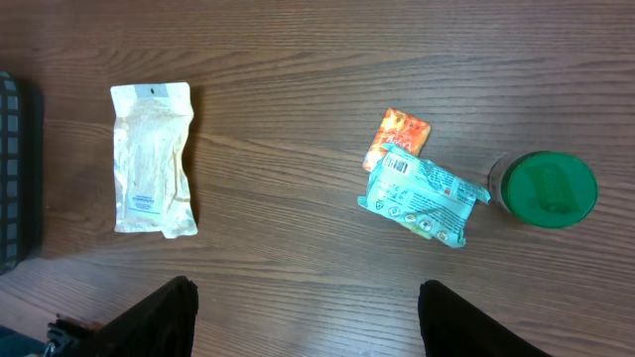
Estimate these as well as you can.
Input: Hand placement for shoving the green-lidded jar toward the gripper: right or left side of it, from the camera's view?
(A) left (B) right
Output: (B) right
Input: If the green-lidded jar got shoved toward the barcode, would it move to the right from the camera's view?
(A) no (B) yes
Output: (A) no
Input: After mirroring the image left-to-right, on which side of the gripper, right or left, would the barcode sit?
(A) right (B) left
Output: (B) left
